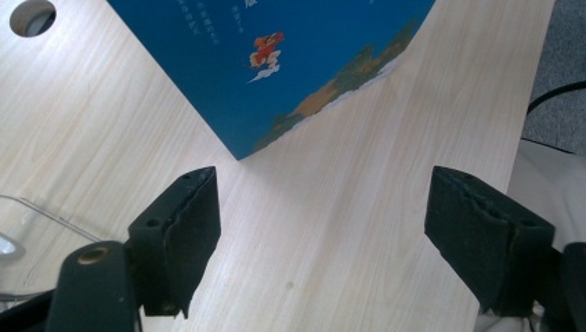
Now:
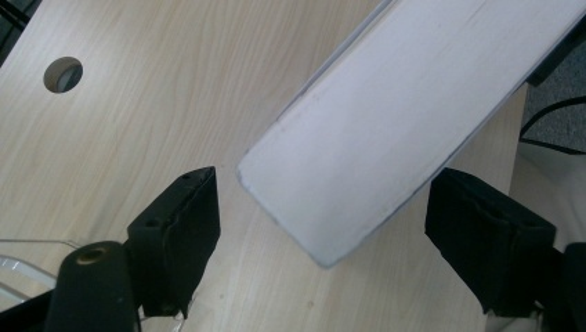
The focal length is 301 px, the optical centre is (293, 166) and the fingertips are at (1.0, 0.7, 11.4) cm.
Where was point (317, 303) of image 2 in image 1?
[297, 284]
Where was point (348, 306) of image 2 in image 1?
[331, 289]
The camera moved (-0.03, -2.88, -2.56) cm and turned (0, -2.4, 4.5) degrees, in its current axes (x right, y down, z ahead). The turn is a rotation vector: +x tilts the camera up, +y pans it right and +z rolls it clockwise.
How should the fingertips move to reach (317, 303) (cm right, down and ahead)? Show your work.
In image 1: (297, 284)
Lens distortion: small
Corrected for the turn = (297, 284) rotated by (0, 2.4, -4.5) degrees = (319, 283)
Disparity in y = 283 - 303 = -20 px
Pixels from centre = 283 - 166 = 117 px
Depth = (focal length * move down - pixels from centre * move ahead) / disparity = (301 * (-2.88) - 117 * (-2.56)) / (-20) = (-866.88 - (-299.52)) / (-20) = -567.36 / (-20) = 28.4 cm
Right of the camera = (x - centre x) * depth / focal length = (317 - 293) * 28.4 / 301 = 2.3 cm
Down from the camera = (y - centre y) * depth / focal length = (303 - 166) * 28.4 / 301 = 12.9 cm
From the fingertips = (right, down, depth) - fingertips = (2.3, 12.9, 28.4) - (1.0, 0.7, 11.4) = (1.3, 12.2, 17.0) cm
If I closed now, would that point be between the fingertips? no
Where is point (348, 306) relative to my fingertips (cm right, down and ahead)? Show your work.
In image 1: (331, 289)
Lens distortion: small
Corrected for the turn = (331, 289) rotated by (0, 2.4, -4.5) degrees = (354, 286)
Disparity in y = 286 - 306 = -20 px
Pixels from centre = 286 - 166 = 120 px
Depth = (focal length * move down - pixels from centre * move ahead) / disparity = (301 * (-2.88) - 120 * (-2.56)) / (-20) = (-866.88 - (-307.2)) / (-20) = -559.68 / (-20) = 28.0 cm
Right of the camera = (x - centre x) * depth / focal length = (348 - 293) * 28.0 / 301 = 5.1 cm
Down from the camera = (y - centre y) * depth / focal length = (306 - 166) * 28.0 / 301 = 13.0 cm
From the fingertips = (right, down, depth) - fingertips = (5.1, 13.0, 28.0) - (1.0, 0.7, 11.4) = (4.1, 12.3, 16.6) cm
If I closed now, would that point be between the fingertips? no
